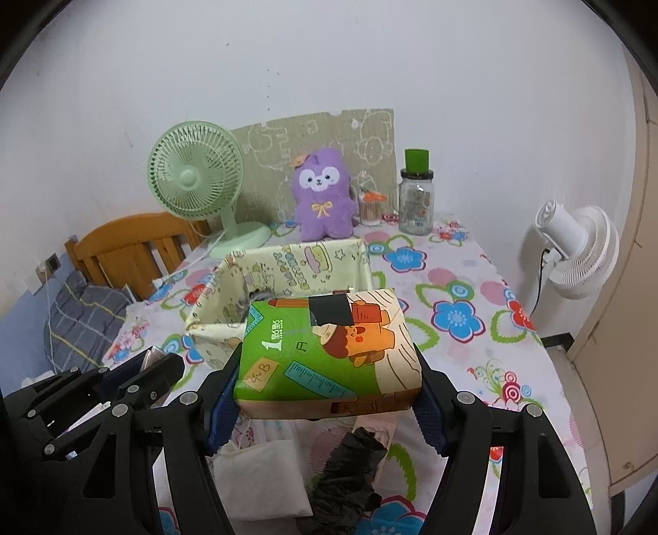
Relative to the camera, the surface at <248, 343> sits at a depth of 3.9 in.
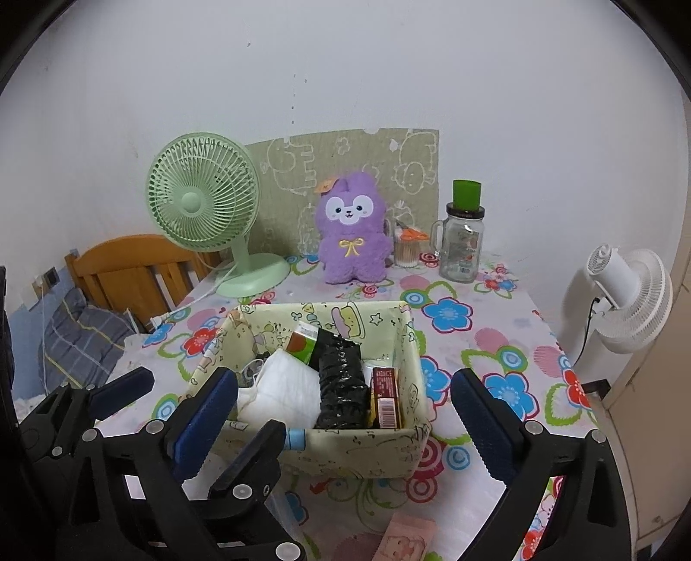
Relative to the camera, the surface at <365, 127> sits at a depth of 18.3 in.
